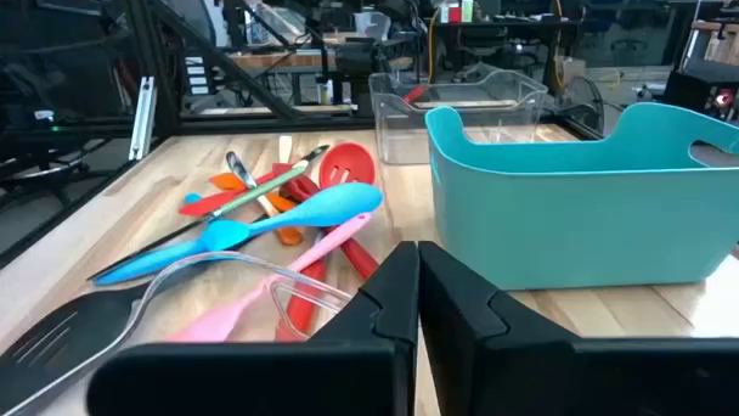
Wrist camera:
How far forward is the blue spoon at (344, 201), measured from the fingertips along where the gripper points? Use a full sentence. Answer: The approach depth from the fingertips to the blue spoon at (344, 201) is about 28 cm.
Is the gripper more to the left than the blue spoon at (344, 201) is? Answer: No
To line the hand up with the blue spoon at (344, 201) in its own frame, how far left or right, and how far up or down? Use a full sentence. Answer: The in-plane displacement from the gripper axis to the blue spoon at (344, 201) amounts to 5 cm to the left and 9 cm down.
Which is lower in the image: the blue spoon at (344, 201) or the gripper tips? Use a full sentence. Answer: The gripper tips are lower in the image.
